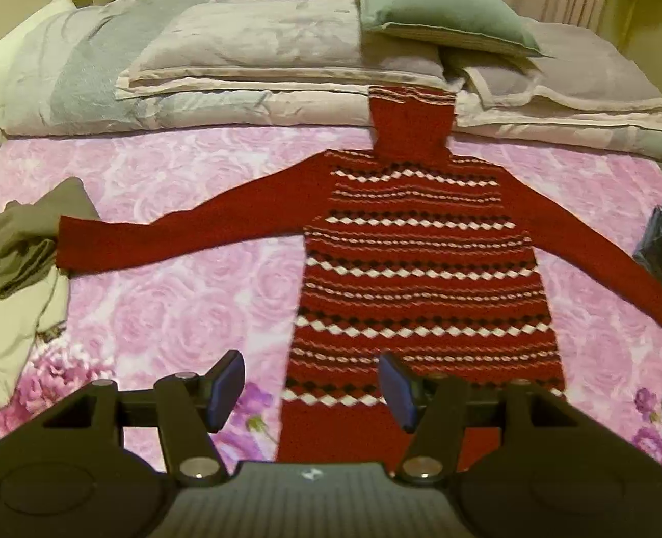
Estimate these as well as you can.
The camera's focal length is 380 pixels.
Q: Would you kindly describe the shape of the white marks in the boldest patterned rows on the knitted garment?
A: The white marks are diamond-shaped.
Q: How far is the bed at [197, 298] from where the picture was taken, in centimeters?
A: 57.9
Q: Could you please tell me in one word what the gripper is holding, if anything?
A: Nothing
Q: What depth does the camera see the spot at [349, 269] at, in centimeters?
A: 60.6
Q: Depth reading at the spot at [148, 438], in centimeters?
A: 44.7
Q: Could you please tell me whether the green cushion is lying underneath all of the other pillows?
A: No, it's on top.
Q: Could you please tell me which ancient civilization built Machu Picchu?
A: Machu Picchu was built by the Inca civilization.
